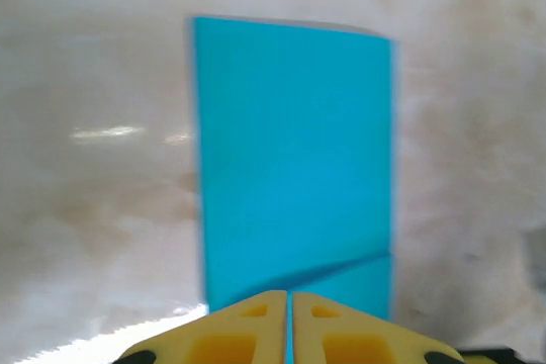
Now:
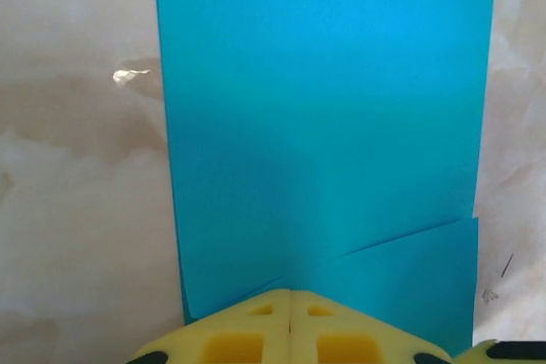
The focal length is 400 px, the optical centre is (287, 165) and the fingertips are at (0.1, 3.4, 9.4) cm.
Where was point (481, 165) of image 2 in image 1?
[399, 217]
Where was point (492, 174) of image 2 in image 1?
[408, 224]
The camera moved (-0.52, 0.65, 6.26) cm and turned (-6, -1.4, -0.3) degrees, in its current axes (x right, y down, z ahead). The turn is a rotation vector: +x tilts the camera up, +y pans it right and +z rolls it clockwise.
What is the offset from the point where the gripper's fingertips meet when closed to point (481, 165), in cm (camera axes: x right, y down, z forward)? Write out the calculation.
Same point in image 1: (399, 217)
Lens distortion: small
With the camera's turn undone = (399, 217) rotated by (6, 1.4, 0.3) degrees = (408, 176)
Shift in x = 408 − 481 = -73 px
Pixels from centre = 408 − 287 = 121 px
Depth = (focal length × move right − pixels from centre × move ahead) ÷ shift = (400 × (-0.52) − 121 × 6.26) ÷ (-73) = (-208 − 757.46) ÷ (-73) = -965.46 ÷ (-73) = 13.2 cm
Right of the camera = (x − centre x) × depth ÷ focal length = (481 − 287) × 13.2 ÷ 400 = 6.4 cm
Down from the camera = (y − centre y) × depth ÷ focal length = (165 − 165) × 13.2 ÷ 400 = 0.0 cm
Offset = (right, down, depth) − fingertips = (6.4, 0.0, 13.2) − (0.1, 3.4, 9.4) = (6.3, -3.4, 3.8) cm
Between the fingers? no
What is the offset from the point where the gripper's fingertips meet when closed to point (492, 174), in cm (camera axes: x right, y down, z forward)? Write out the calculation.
Same point in image 1: (408, 224)
Lens distortion: small
With the camera's turn undone = (408, 224) rotated by (6, 1.4, 0.3) degrees = (417, 183)
Shift in x = 417 − 492 = -75 px
Pixels from centre = 417 − 287 = 130 px
Depth = (focal length × move right − pixels from centre × move ahead) ÷ shift = (400 × (-0.52) − 130 × 6.26) ÷ (-75) = (-208 − 813.8) ÷ (-75) = -1021.8 ÷ (-75) = 13.6 cm
Right of the camera = (x − centre x) × depth ÷ focal length = (492 − 287) × 13.6 ÷ 400 = 7.0 cm
Down from the camera = (y − centre y) × depth ÷ focal length = (174 − 165) × 13.6 ÷ 400 = 0.3 cm
Offset = (right, down, depth) − fingertips = (7.0, 0.3, 13.6) − (0.1, 3.4, 9.4) = (6.9, -3.1, 4.2) cm
Between the fingers? no
